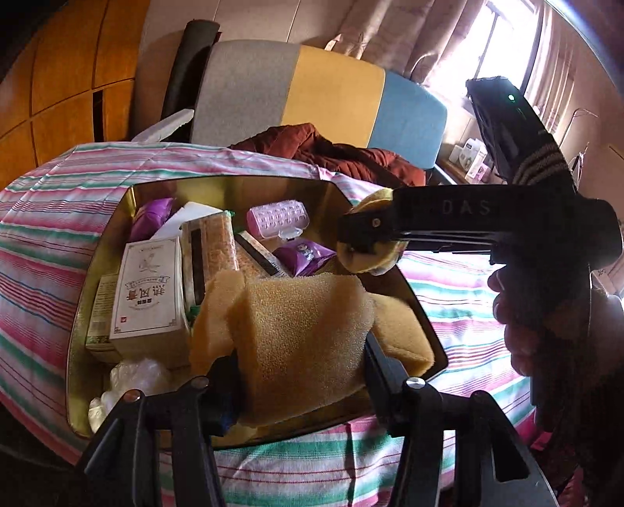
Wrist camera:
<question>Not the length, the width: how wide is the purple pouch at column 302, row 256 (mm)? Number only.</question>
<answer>40</answer>
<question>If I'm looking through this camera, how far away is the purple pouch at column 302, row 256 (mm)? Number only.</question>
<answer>227</answer>
